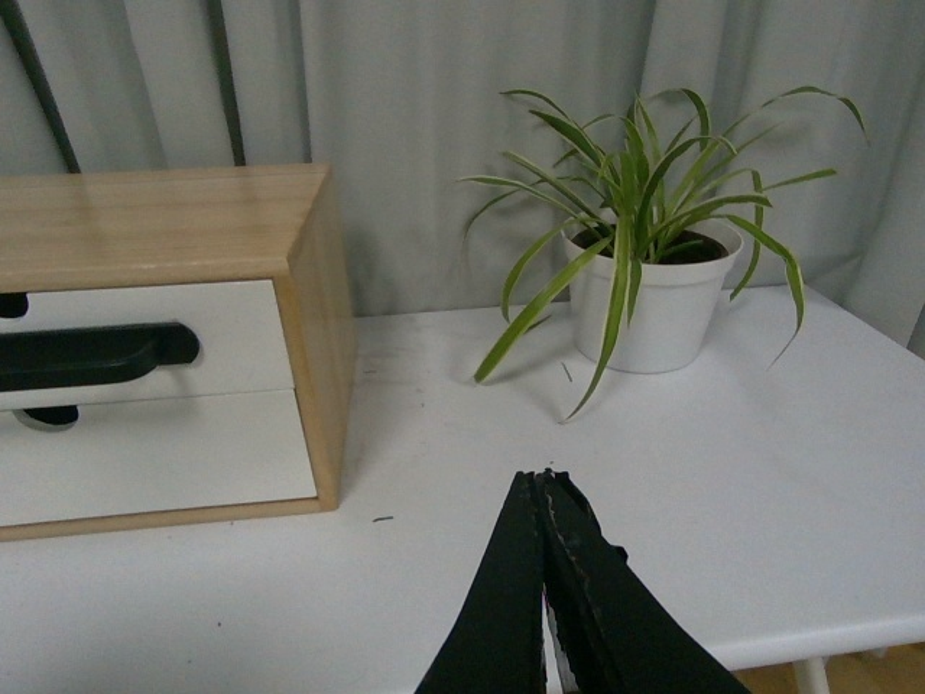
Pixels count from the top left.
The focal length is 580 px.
the drawer seen at <139, 456> distance (gripper tips): 38.2 cm.
